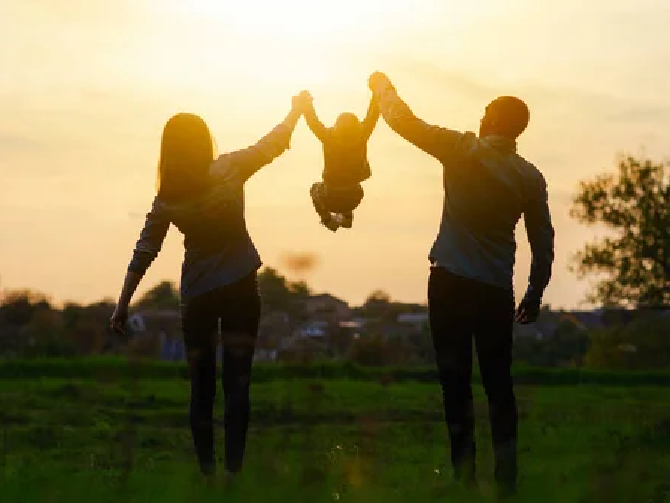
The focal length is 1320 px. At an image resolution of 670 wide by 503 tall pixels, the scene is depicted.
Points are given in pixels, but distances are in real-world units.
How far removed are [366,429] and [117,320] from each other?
3.44 meters

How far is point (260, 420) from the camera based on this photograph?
16.0m

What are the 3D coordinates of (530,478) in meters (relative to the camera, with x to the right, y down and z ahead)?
(0.68, 0.79, 4.61)

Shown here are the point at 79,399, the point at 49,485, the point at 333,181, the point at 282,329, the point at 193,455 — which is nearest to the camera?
the point at 49,485

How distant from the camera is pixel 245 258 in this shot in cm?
716

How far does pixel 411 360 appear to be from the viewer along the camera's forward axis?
28.7 metres

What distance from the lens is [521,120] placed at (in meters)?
7.03

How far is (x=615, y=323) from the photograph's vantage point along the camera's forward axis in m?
67.7

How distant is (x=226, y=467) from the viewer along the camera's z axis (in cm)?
716

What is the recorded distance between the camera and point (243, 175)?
23.7 ft

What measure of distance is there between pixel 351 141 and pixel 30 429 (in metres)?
6.12

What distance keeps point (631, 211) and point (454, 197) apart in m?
49.2

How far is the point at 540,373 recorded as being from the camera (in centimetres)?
2811

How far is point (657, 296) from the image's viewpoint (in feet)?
178

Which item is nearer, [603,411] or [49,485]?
[49,485]

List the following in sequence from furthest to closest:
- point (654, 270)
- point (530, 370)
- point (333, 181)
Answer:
point (654, 270)
point (530, 370)
point (333, 181)

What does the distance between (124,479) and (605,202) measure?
52.0 meters

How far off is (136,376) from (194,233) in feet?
8.84

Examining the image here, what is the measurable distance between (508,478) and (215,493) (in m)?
2.37

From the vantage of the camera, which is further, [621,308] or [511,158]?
[621,308]

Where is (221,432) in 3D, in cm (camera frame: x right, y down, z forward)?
(-122, 195, 1419)

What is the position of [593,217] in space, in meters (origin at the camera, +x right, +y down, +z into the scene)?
(10.82, -1.44, 55.27)

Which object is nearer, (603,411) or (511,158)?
(511,158)
